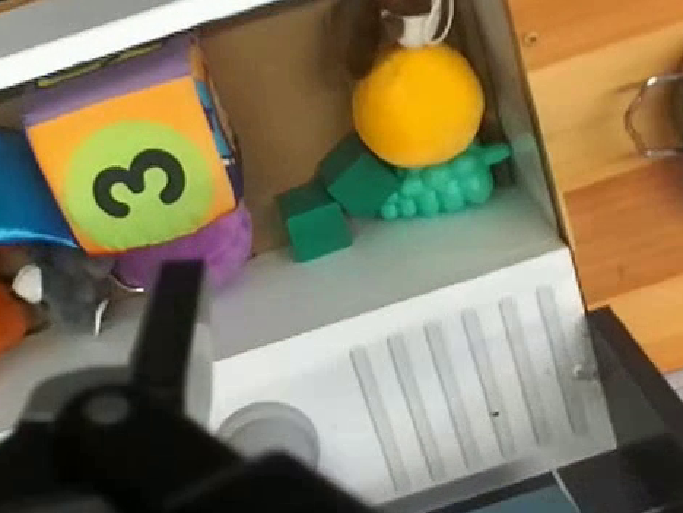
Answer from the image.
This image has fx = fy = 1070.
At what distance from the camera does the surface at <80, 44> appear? 44.3 cm.
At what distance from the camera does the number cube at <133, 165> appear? 46.1 cm.
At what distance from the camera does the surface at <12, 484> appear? 10.6 cm.
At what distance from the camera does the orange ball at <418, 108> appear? 48.4 cm.
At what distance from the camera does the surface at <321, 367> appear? 50.6 cm.
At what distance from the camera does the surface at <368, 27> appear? 51.8 cm.
